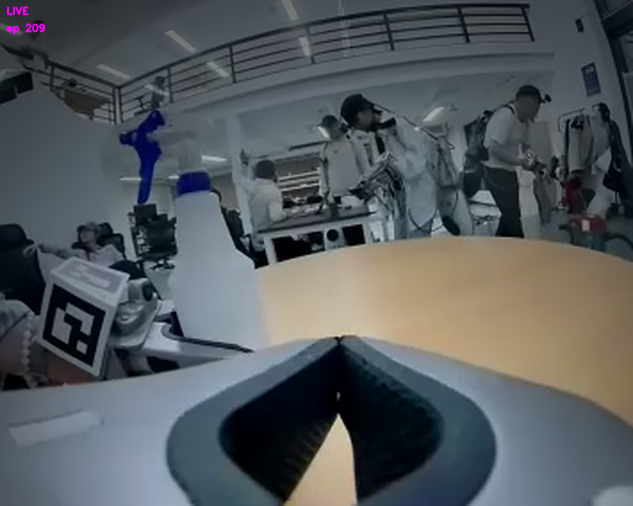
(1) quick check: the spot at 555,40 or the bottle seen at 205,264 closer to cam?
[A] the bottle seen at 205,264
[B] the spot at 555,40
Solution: [A] the bottle seen at 205,264
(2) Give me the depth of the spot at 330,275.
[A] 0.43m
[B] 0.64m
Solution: [B] 0.64m
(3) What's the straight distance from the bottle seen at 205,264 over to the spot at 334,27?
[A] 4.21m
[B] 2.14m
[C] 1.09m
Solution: [A] 4.21m
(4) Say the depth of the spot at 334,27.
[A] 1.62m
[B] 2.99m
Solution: [B] 2.99m
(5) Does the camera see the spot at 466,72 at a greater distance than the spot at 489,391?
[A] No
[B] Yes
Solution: [B] Yes
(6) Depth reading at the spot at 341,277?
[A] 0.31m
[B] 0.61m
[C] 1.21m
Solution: [B] 0.61m
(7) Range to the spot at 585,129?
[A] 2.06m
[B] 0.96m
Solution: [A] 2.06m
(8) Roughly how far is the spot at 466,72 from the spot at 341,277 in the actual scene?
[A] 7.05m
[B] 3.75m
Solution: [B] 3.75m
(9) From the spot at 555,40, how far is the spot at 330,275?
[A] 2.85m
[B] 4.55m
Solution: [B] 4.55m
